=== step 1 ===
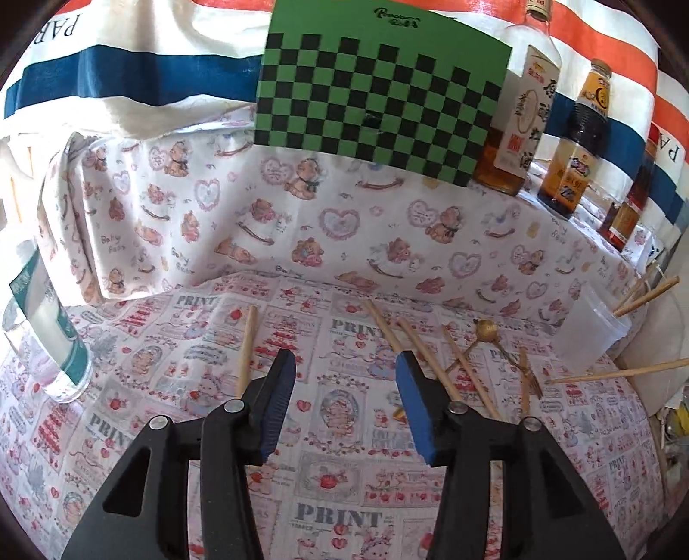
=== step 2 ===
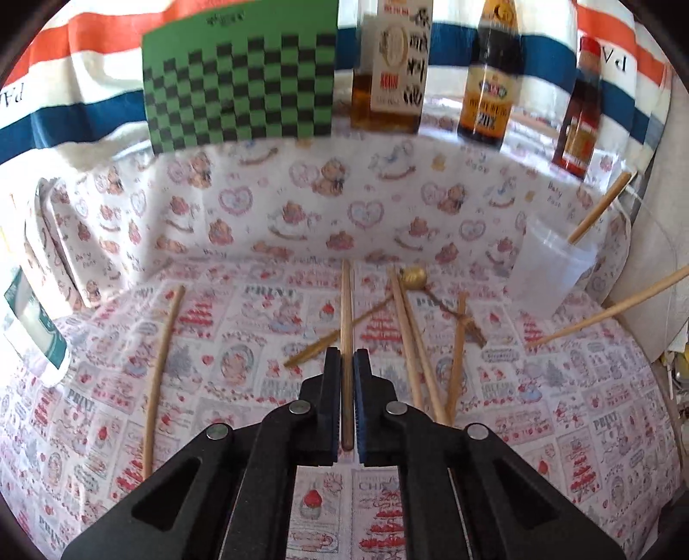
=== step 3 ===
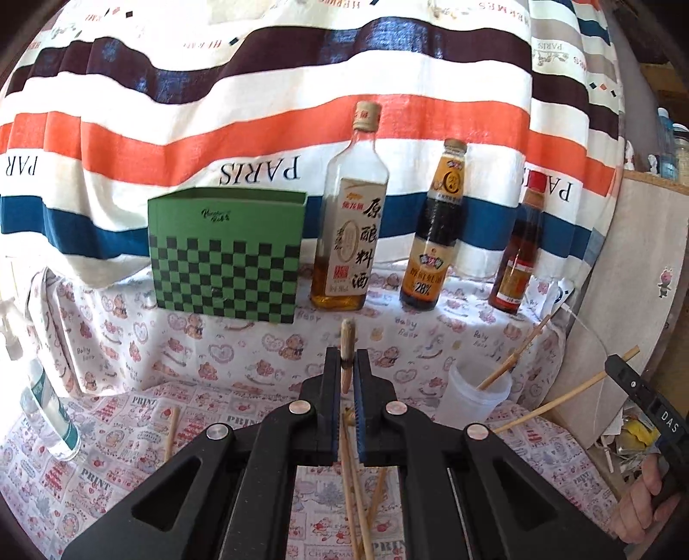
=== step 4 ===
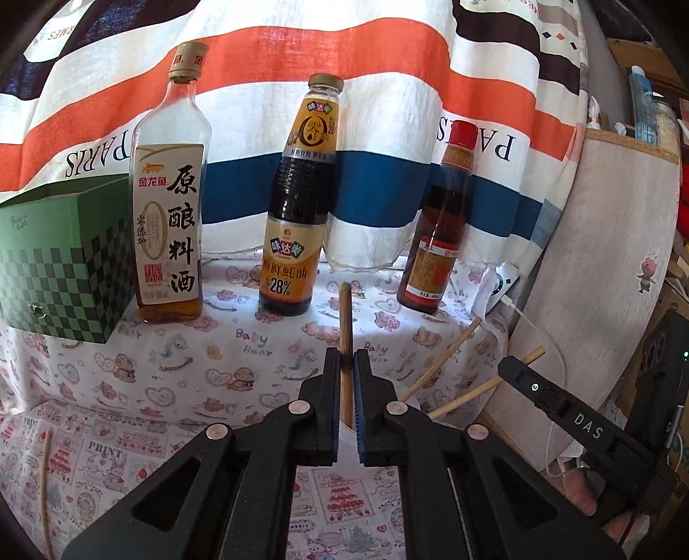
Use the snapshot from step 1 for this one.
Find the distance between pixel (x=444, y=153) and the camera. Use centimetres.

17.2

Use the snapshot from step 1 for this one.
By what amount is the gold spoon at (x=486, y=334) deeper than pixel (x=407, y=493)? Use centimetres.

13.0

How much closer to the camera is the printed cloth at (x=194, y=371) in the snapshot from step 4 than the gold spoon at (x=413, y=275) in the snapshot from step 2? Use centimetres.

4.9

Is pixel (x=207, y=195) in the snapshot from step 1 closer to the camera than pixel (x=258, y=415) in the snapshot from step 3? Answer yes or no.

Yes

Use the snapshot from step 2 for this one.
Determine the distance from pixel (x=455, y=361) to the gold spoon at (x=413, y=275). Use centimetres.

10.6

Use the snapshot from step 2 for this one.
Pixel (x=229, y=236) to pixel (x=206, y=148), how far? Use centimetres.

10.1

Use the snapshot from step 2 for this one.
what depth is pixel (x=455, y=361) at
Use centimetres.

20.7

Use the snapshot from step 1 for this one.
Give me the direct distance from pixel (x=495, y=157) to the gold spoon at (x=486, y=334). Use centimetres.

19.0

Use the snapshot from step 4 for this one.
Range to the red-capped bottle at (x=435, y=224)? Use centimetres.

30.7

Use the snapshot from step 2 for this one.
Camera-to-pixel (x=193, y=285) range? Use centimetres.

26.3

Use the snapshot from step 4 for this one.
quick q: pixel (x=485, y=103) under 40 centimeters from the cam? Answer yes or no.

Yes

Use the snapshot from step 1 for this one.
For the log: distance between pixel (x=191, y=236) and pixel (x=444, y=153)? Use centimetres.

25.3

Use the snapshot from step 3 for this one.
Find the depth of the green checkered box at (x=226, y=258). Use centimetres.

25.2

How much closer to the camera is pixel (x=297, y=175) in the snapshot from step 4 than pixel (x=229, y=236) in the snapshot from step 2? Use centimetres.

5.0

